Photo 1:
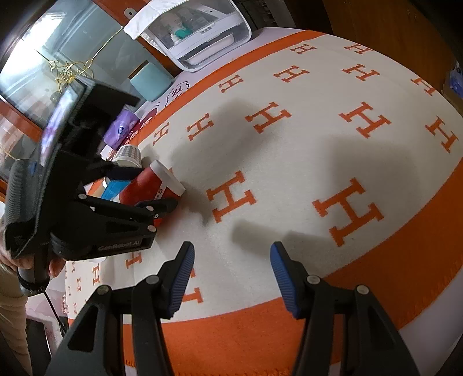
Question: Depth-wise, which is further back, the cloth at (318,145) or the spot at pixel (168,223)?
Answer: The spot at pixel (168,223).

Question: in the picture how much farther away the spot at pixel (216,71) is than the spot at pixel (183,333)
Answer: 207 millimetres.

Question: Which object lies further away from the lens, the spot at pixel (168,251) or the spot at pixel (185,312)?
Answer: The spot at pixel (168,251).

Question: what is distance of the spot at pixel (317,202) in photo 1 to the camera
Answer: 133 millimetres.

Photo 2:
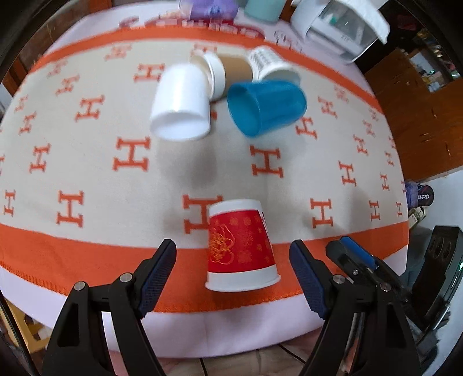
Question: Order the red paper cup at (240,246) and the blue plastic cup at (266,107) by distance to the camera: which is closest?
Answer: The red paper cup.

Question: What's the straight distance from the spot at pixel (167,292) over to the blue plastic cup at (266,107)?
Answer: 235 millimetres.

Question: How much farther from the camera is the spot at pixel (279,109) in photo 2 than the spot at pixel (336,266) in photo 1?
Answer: 88 millimetres.

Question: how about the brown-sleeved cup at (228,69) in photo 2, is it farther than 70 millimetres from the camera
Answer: Yes.

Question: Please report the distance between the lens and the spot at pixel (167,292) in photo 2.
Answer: 166 millimetres.

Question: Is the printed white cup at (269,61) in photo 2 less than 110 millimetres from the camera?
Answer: No.

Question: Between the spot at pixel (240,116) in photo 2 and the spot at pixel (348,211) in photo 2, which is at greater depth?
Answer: The spot at pixel (348,211) in photo 2.

